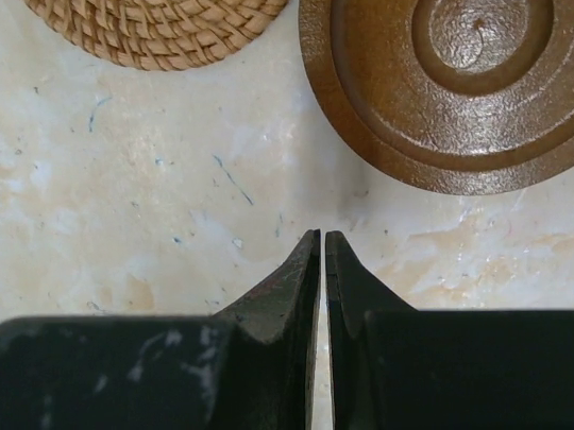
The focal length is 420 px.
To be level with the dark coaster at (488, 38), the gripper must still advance 0.04 metres.
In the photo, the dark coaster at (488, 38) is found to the right of the gripper.
